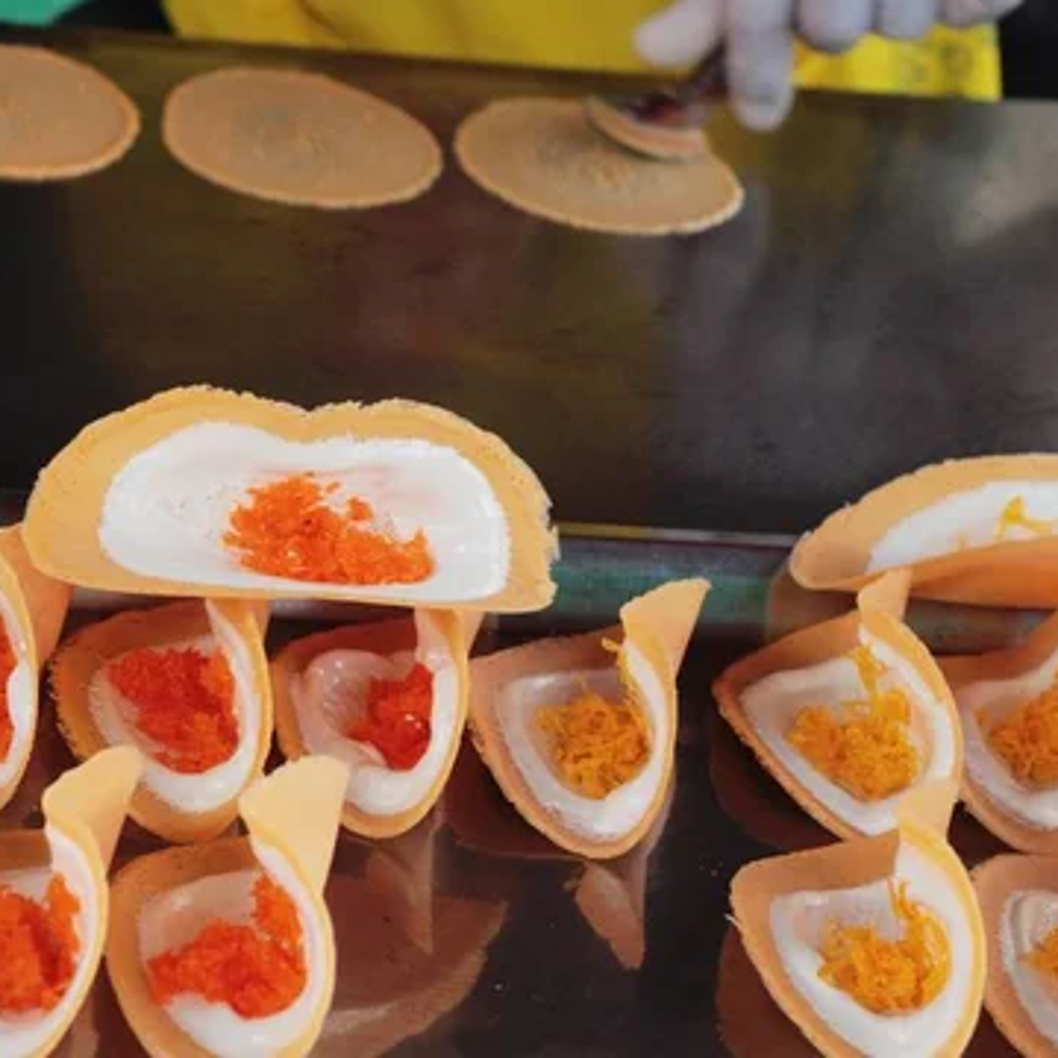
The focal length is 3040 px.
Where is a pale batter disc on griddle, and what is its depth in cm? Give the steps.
Location: (589, 171)
Endpoints: (456, 136), (742, 207)
Span in the image = √((742 - 456)² + (207 - 136)²) = 295 px
Physical span ≈ 8.8 cm
Distance = focal length · physical span / span in the image = 3040 · 8.8 / 295 = 90.7 cm
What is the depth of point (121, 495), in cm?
65.4
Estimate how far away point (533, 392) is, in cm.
81.4
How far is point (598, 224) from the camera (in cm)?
89.3
